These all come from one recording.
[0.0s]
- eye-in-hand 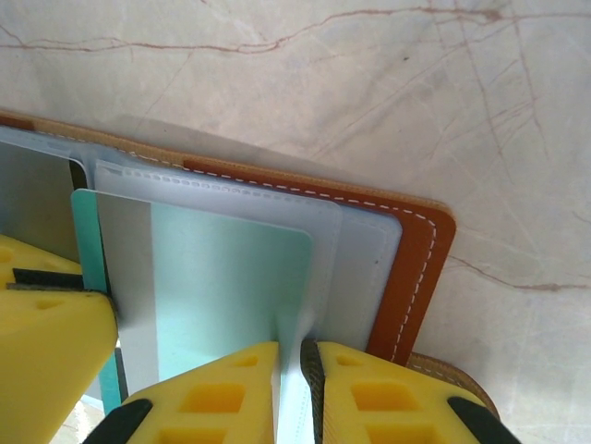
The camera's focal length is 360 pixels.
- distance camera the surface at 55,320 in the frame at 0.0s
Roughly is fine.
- The surface at 55,320 in the frame at 0.0s has a depth from the camera of 0.07 metres.
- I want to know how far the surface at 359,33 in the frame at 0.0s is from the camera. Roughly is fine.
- The distance from the camera to the surface at 359,33 in the frame at 0.0s is 0.06 metres.
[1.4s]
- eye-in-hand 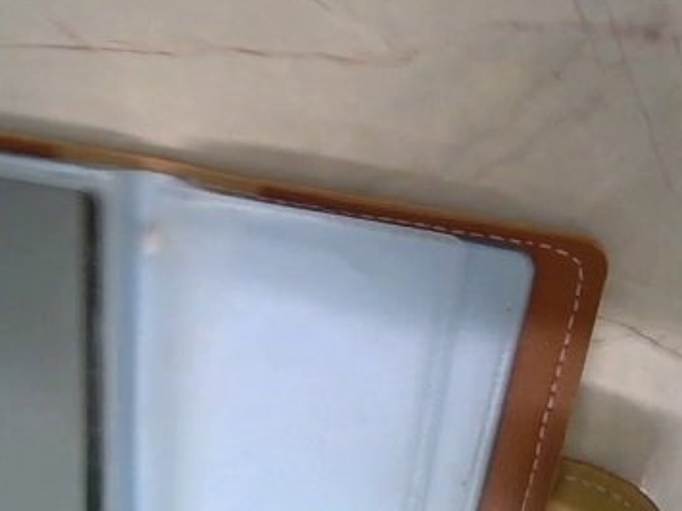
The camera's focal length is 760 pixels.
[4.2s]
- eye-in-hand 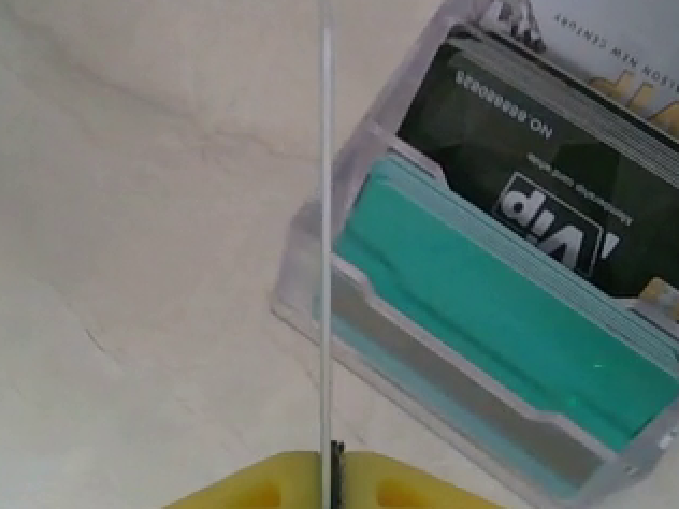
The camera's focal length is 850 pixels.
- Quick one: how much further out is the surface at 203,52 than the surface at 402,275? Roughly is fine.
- Depth-wise, the surface at 203,52 exceeds the surface at 402,275 by 0.05 metres.
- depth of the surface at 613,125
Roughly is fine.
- The estimated depth of the surface at 613,125 from the camera is 0.20 metres.
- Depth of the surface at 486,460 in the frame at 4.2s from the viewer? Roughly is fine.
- From where the picture was taken, the surface at 486,460 in the frame at 4.2s is about 0.24 metres away.
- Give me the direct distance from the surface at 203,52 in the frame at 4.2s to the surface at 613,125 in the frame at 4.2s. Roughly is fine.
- Straight-line distance, the surface at 203,52 in the frame at 4.2s to the surface at 613,125 in the frame at 4.2s: 0.14 metres.
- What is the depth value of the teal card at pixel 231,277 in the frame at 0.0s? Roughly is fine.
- From where the picture was taken, the teal card at pixel 231,277 in the frame at 0.0s is about 0.08 metres away.
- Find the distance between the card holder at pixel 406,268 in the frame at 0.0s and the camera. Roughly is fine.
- The card holder at pixel 406,268 in the frame at 0.0s appears at a camera distance of 0.08 metres.
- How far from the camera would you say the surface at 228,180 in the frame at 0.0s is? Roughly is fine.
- The surface at 228,180 in the frame at 0.0s has a depth from the camera of 0.08 metres.
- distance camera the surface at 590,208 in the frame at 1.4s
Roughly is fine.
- As far as I can tell, the surface at 590,208 in the frame at 1.4s is 0.12 metres from the camera.
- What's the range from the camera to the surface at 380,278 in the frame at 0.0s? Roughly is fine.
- The depth of the surface at 380,278 in the frame at 0.0s is 0.08 metres.
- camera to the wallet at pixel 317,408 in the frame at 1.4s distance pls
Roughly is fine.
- The depth at the wallet at pixel 317,408 in the frame at 1.4s is 0.13 metres.
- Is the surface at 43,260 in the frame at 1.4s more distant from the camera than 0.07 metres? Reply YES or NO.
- YES
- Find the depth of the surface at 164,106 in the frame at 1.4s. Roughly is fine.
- The surface at 164,106 in the frame at 1.4s is at a depth of 0.14 metres.
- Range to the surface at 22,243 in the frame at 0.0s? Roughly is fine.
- The surface at 22,243 in the frame at 0.0s sits 0.10 metres from the camera.
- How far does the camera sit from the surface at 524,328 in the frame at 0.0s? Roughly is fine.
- The depth at the surface at 524,328 in the frame at 0.0s is 0.08 metres.
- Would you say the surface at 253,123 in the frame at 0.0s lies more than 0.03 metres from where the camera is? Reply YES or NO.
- YES
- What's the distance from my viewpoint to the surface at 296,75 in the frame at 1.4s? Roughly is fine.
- The depth at the surface at 296,75 in the frame at 1.4s is 0.13 metres.
